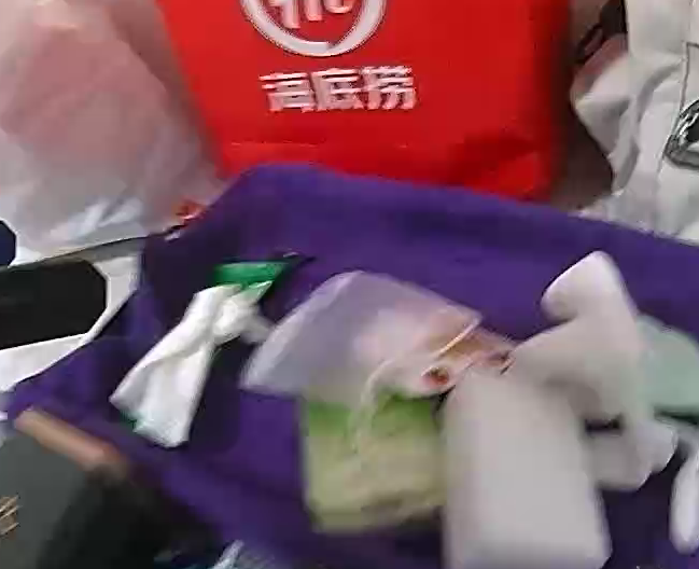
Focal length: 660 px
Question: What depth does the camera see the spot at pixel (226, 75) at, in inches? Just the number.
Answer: 15.9

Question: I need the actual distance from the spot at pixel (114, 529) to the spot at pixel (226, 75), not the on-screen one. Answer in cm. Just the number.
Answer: 27.6

